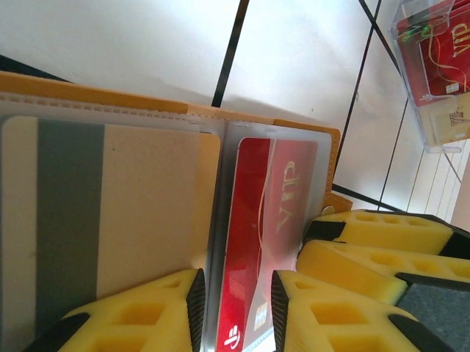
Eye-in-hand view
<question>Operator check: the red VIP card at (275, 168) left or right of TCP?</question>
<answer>Right</answer>
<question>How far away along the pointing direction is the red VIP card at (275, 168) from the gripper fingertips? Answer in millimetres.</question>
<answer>28 mm</answer>
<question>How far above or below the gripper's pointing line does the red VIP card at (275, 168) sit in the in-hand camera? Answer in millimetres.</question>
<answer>Up: 28 mm</answer>
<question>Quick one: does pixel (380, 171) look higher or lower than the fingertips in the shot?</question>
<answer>Higher</answer>
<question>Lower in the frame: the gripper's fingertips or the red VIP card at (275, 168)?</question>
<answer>The gripper's fingertips</answer>
